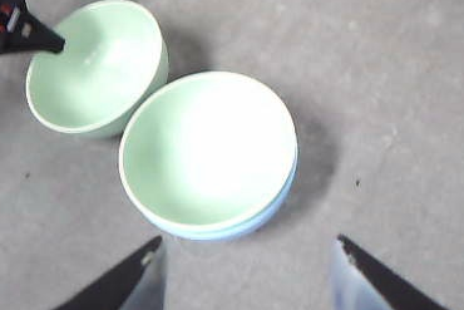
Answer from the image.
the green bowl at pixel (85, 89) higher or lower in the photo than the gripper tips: higher
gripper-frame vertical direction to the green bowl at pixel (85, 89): down
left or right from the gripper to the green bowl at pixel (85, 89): left
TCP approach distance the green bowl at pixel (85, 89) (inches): 16.0
